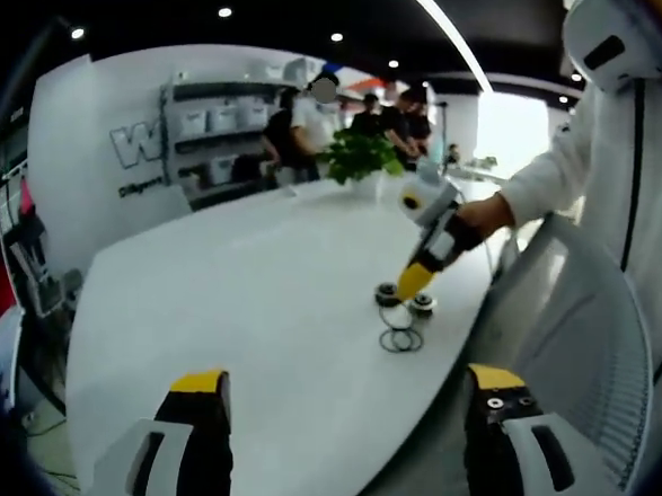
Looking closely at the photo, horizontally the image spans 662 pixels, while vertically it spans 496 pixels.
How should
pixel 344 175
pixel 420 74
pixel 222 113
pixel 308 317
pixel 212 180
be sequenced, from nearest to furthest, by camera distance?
pixel 308 317
pixel 344 175
pixel 222 113
pixel 212 180
pixel 420 74

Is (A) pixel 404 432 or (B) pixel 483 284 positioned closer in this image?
(A) pixel 404 432

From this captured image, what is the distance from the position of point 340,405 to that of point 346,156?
900 mm

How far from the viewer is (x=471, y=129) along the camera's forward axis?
413.1 cm

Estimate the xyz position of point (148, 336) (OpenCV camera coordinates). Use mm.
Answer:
(-306, 140, 291)

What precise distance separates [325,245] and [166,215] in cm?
114.8

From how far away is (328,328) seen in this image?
321 millimetres

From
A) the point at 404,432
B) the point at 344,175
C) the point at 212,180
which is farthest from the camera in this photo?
the point at 212,180

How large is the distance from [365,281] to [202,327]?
0.293 meters

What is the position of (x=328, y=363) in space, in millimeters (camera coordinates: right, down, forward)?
(-4, 138, 264)

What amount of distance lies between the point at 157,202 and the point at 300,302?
1310mm

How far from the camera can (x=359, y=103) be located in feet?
10.645

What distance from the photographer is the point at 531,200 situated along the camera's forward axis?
0.856ft

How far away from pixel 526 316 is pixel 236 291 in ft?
1.528

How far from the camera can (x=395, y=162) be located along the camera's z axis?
0.947m

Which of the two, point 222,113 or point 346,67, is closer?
point 222,113

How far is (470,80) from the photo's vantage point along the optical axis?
12.078 ft

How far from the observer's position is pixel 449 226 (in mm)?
269

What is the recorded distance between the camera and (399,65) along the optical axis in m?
3.730

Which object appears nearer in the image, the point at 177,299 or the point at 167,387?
the point at 167,387

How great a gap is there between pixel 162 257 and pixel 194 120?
1755mm

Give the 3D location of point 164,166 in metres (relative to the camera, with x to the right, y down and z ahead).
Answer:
(-1.767, -0.884, 1.977)

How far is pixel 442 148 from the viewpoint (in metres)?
1.998
